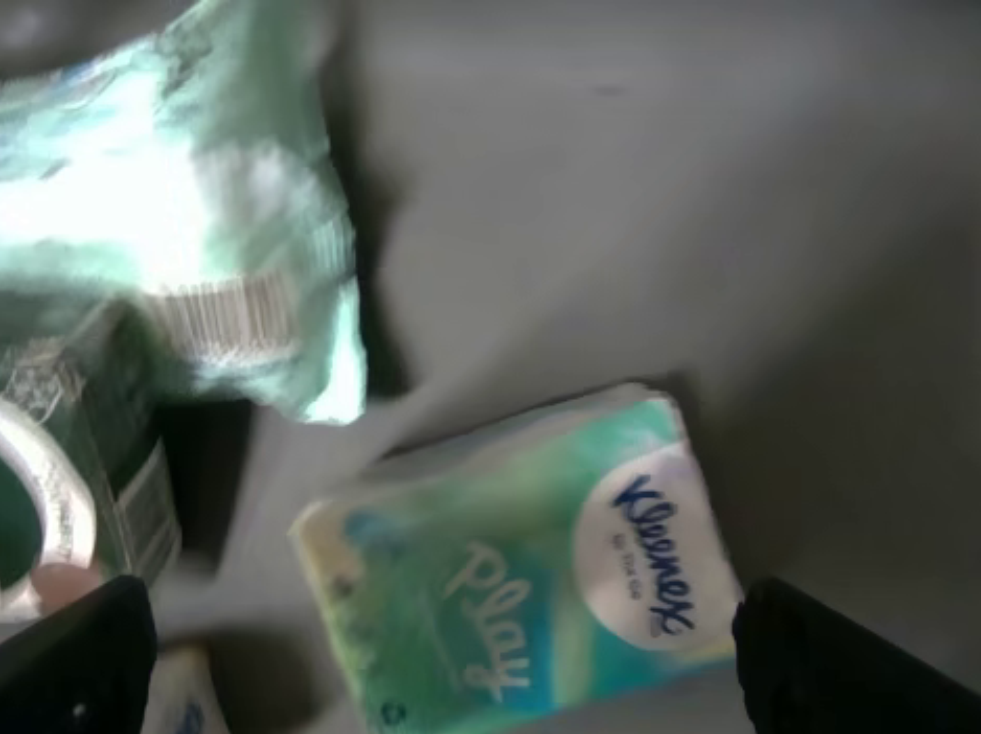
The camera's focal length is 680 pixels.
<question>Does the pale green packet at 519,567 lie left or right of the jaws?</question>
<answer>right</answer>
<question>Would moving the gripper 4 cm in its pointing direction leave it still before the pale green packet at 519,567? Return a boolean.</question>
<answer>false</answer>
